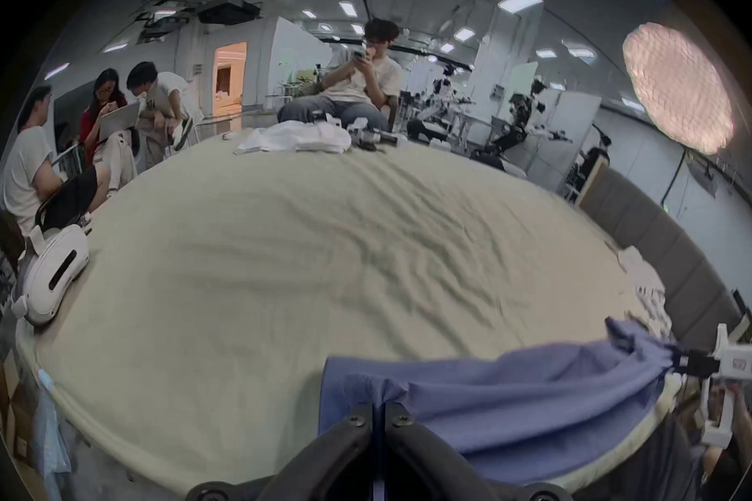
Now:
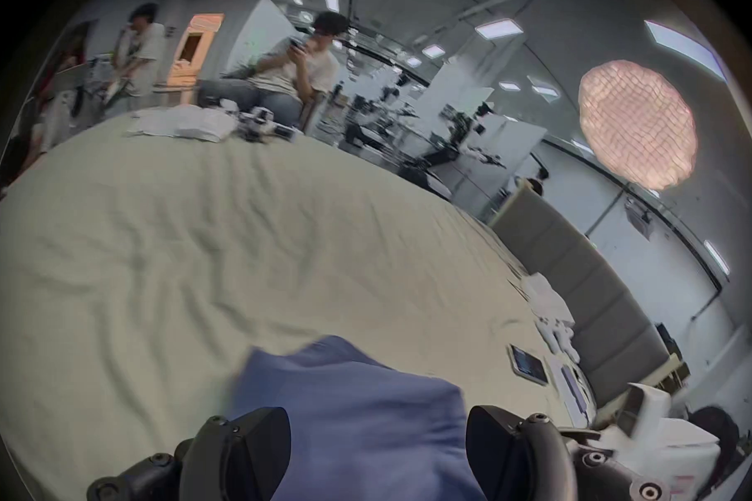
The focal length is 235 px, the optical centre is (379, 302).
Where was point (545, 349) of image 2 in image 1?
[647, 316]
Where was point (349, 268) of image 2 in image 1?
[522, 254]
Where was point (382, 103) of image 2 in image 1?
[436, 96]
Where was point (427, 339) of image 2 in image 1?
[583, 305]
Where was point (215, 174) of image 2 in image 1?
[375, 180]
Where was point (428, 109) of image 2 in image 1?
[479, 92]
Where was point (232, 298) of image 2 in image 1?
[473, 281]
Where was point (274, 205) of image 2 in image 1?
[444, 206]
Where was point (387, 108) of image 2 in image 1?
[442, 99]
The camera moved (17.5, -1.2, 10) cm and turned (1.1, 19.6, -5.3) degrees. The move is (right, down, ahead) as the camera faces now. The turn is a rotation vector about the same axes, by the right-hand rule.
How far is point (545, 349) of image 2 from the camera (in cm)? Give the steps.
Same point in image 1: (647, 316)
Lens distortion: too large to triangulate
Depth by eye ≈ 58.0 cm
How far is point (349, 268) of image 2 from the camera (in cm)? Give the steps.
Same point in image 1: (522, 254)
Lens distortion: too large to triangulate
Depth by eye ≈ 35.1 cm
